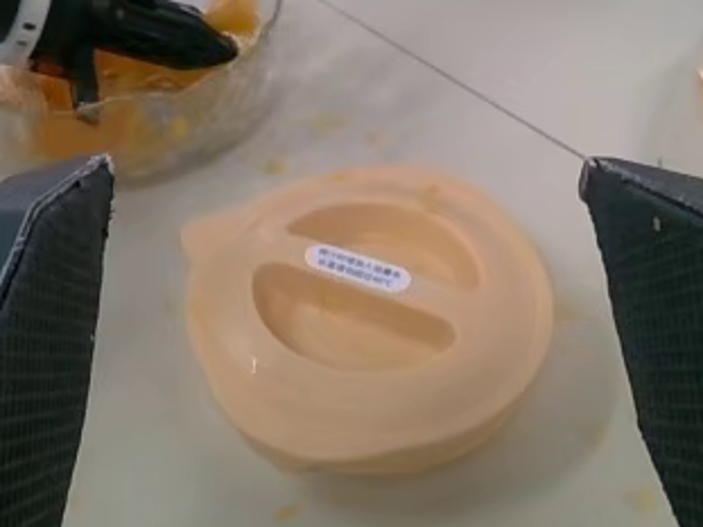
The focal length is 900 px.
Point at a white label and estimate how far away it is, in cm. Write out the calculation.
Location: (344, 263)
Edges: (306, 252), (409, 284)
Size in pixels = √((409 - 306)² + (284 - 252)²) = 108 px
True size ≈ 3.9 cm
Depth = focal length × true size / size in pixels = 900 × 3.9 / 108 = 32.5 cm
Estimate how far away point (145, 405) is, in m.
0.311
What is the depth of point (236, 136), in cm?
42.9
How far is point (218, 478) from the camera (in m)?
0.287
